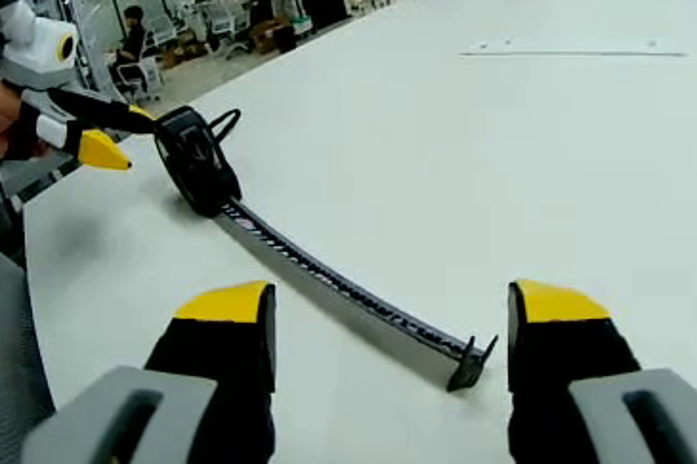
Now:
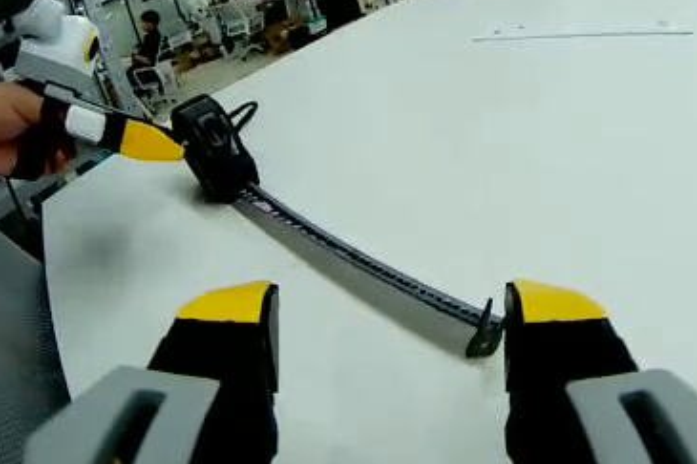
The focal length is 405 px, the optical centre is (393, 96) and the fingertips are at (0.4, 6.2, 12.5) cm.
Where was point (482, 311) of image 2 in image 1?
[465, 344]
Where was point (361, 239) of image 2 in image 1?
[343, 264]
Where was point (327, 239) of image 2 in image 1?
[309, 262]
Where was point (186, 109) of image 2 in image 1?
[168, 122]
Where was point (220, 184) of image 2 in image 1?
[202, 197]
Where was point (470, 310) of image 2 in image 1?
[453, 342]
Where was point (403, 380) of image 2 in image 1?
[387, 408]
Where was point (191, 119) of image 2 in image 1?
[173, 132]
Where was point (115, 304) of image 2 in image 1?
[99, 313]
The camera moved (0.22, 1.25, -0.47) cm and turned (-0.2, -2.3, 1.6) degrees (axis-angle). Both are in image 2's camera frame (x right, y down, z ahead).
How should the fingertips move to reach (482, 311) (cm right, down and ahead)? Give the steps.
Same point in image 1: (465, 344)
Lens distortion: too large to triangulate
Depth ≈ 15.0 cm
Right of the camera ≈ 3.7 cm
Down from the camera ≈ 9.0 cm
From the fingertips = (right, down, depth) − fingertips = (3.7, 9.0, 15.0) − (0.4, 6.2, 12.5) = (3.3, 2.8, 2.5) cm
If I closed now, would that point be between the fingertips? no
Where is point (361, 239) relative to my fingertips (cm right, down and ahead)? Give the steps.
Same point in image 1: (343, 264)
Lens distortion: too large to triangulate
Depth ≈ 23.2 cm
Right of the camera ≈ -1.9 cm
Down from the camera ≈ 8.6 cm
From the fingertips = (right, down, depth) − fingertips = (-1.9, 8.6, 23.2) − (0.4, 6.2, 12.5) = (-2.3, 2.4, 10.7) cm
If I closed now, would that point be between the fingertips? no
